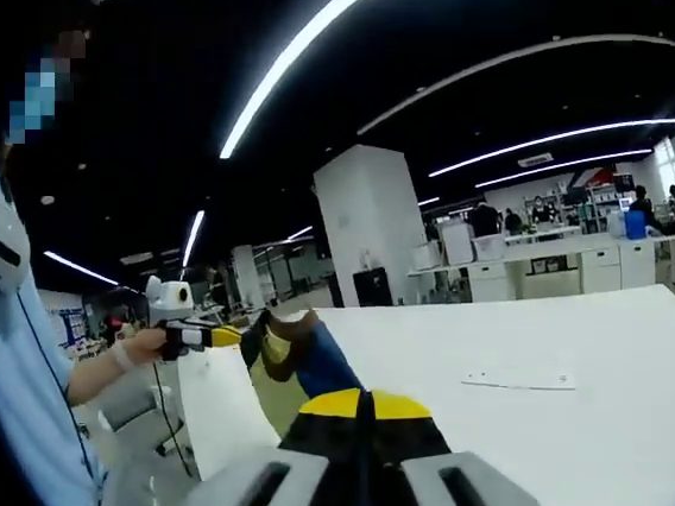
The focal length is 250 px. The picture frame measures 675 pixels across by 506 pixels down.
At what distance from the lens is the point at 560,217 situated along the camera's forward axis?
4.040 meters

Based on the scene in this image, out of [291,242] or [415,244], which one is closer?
[415,244]

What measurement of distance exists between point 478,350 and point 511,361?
12.6cm

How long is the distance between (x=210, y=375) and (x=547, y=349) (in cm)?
117.2

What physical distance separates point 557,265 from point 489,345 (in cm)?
442.4

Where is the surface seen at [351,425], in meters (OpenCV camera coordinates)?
(0.004, 0.061, 0.073)

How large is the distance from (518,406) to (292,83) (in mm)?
2539

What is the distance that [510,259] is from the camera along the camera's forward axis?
1.855m

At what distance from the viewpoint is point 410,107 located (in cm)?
261.8

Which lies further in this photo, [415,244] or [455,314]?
[415,244]

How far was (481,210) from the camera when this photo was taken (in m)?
3.695

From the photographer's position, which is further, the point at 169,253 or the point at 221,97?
the point at 169,253

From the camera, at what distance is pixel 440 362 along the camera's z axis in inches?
23.16

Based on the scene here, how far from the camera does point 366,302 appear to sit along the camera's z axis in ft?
9.512

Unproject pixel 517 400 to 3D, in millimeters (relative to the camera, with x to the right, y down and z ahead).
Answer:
(332, 273, 316)

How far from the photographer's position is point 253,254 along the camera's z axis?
585.9 cm

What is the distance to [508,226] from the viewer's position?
4.813 m

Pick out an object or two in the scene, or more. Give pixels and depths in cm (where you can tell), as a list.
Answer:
- light blue sleeve (60, 350)
- small flat white strip (517, 380): 37.4 cm
- garment (311, 372)
